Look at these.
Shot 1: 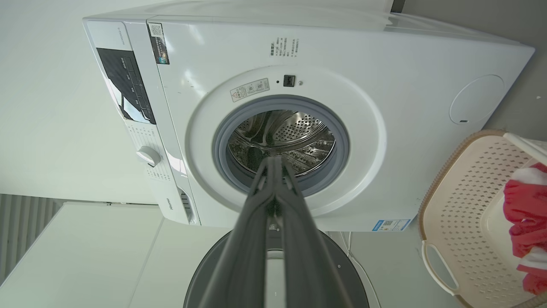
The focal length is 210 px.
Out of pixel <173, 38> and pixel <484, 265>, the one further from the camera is pixel <484, 265>.
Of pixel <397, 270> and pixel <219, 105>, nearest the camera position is pixel <219, 105>.
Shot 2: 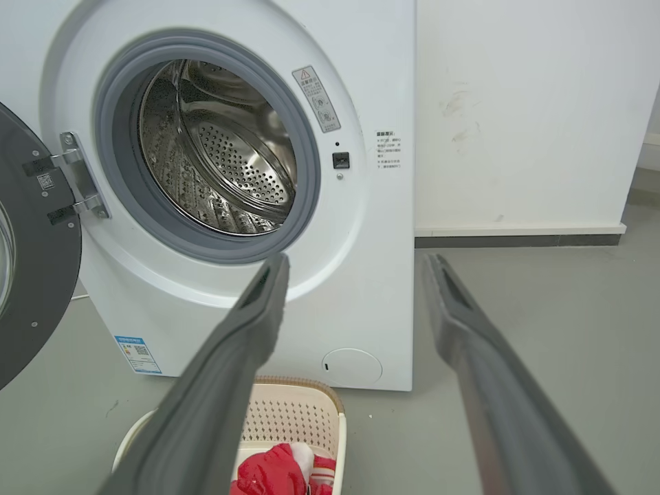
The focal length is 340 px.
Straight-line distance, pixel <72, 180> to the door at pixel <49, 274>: 14.5 cm.
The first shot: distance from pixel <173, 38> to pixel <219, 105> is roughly 14.3 cm
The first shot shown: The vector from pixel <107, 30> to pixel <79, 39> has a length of 72.9 cm.
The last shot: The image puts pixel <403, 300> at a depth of 54.4 cm.
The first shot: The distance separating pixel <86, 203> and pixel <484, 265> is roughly 196.0 cm.
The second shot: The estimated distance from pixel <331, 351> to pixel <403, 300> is 18.0 cm.
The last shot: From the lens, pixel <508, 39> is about 81.2 cm away.
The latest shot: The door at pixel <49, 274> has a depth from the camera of 51.4 cm.
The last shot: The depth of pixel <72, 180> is 53.5 cm.
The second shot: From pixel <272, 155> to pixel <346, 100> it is 47.1 cm.
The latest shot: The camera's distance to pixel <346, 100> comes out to 42.0 cm.
